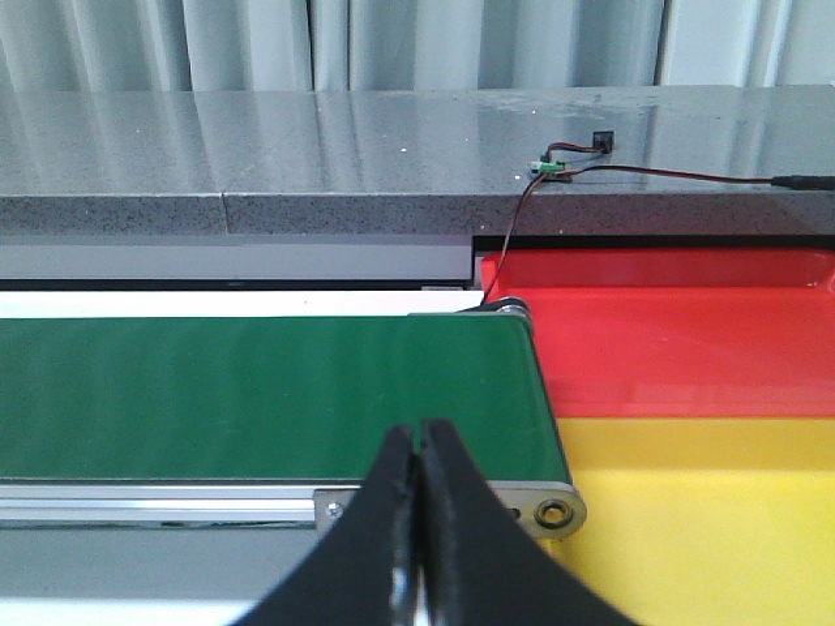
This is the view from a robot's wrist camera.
Query: Left or right: which way must the jaws travel to line up with the red tray @ column 671, row 333?
Result: right
Query: From the fingertips, how far forward (along the gripper axis) is the yellow tray @ column 709, row 531? In centimeters, please.
Result: 17.1
Query: alignment move for the yellow tray @ column 709, row 531? In centimeters, please. Count left and down as positive.
Result: (-14.6, 15.7)
Query: How far should I advance the hand so its fingertips are level with the red tray @ column 671, row 333? In centimeters, please.
Result: 37.6
